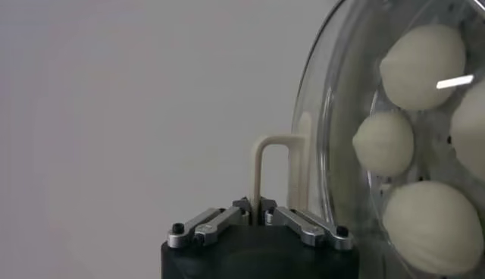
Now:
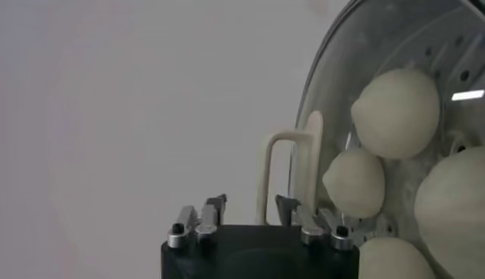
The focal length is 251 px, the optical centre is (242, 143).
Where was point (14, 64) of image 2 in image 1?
[51, 64]
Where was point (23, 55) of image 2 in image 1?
[60, 55]
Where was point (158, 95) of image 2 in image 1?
[184, 85]
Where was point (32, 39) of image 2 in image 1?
[68, 39]
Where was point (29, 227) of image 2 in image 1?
[66, 215]
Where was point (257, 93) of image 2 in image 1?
[277, 79]
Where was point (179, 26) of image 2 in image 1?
[202, 20]
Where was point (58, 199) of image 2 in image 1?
[93, 187]
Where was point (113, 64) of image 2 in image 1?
[141, 58]
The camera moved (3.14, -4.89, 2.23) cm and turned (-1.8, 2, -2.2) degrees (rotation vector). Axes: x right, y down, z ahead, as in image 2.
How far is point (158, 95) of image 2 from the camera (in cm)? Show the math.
In image 1: (184, 85)
Lens distortion: small
Without the rotation = (184, 85) rotated by (1.8, -2, 2.2) degrees = (177, 74)
Parallax in y = 74 - 95 = -21 px
Pixels from centre = 74 - 143 = -69 px
Depth = (focal length × move down - pixels from centre × move ahead) / parallax = (251 × (-4.89) - (-69) × 2.23) / (-21) = (-1227.39 - (-153.87)) / (-21) = -1073.52 / (-21) = 51.1 cm
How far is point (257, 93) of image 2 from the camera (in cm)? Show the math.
In image 1: (277, 79)
Lens distortion: small
Without the rotation = (277, 79) rotated by (1.8, -2, 2.2) degrees = (271, 72)
Parallax in y = 72 - 93 = -21 px
Pixels from centre = 72 - 143 = -71 px
Depth = (focal length × move down - pixels from centre × move ahead) / parallax = (251 × (-4.89) - (-71) × 2.23) / (-21) = (-1227.39 - (-158.33)) / (-21) = -1069.06 / (-21) = 50.9 cm
